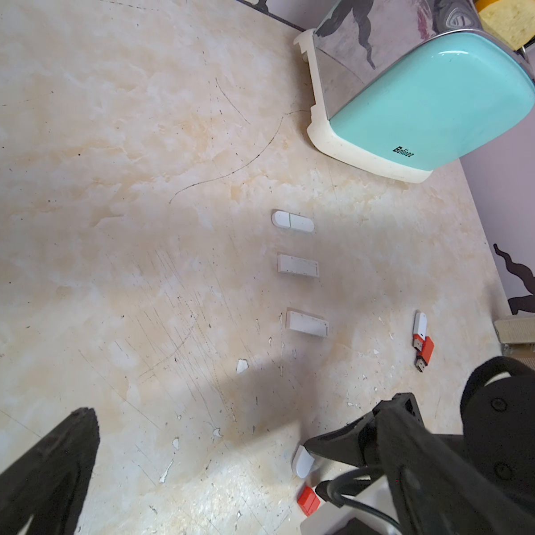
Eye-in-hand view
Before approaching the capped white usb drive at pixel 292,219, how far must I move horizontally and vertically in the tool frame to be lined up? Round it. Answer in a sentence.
Move the gripper 0.07 meters to the right and 0.03 meters down.
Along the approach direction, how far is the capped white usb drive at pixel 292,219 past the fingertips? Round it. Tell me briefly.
Approx. 0.27 meters.
